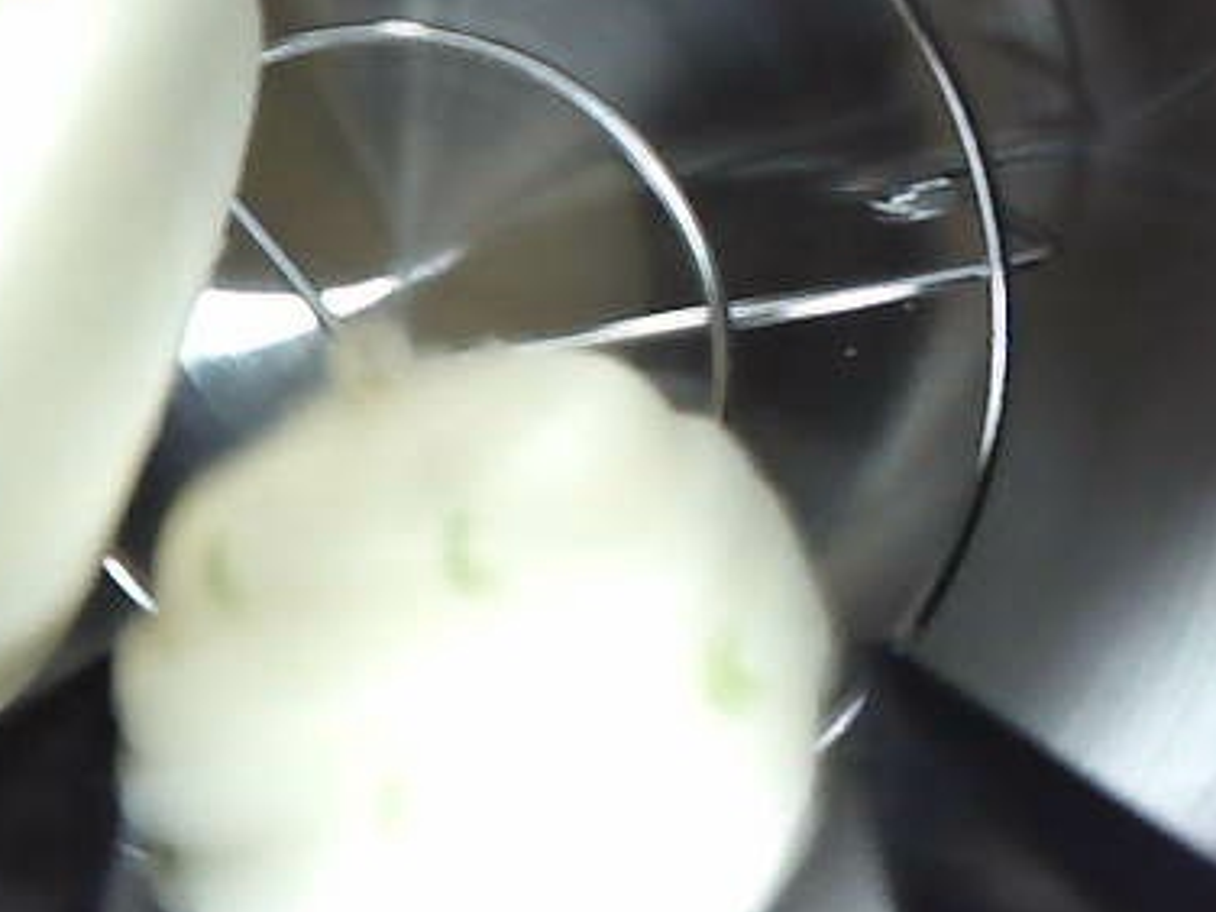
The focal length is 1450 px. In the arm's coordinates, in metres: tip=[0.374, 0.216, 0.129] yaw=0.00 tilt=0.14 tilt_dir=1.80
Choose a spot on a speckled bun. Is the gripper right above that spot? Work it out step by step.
Speckled bun: at (470, 690)
Going straight down, the gripper lands at: (506, 698)
Offset right in the image ~ -0.002 m
Offset up in the image ~ 0.009 m
Image right, in the arm's axes = (cos(yaw), sin(yaw)) = (cos(0.00), sin(0.00)) = (1.000, 0.000)
Image up, in the arm's axes = (-sin(yaw), cos(yaw)) = (0.000, 1.000)
Move = offset right * image right + offset up * image up = -0.002 * (1.000, 0.000) + 0.009 * (0.000, 1.000) = (-0.002, 0.009) m
Target = tip + move = (0.374, 0.216) + (-0.002, 0.009) = (0.372, 0.225) m
Length of the move = sqrt((-0.002)**2 + 0.009**2) = 0.009 m
Lined up (within 0.02 m)? 0.009 < 0.02, so yes
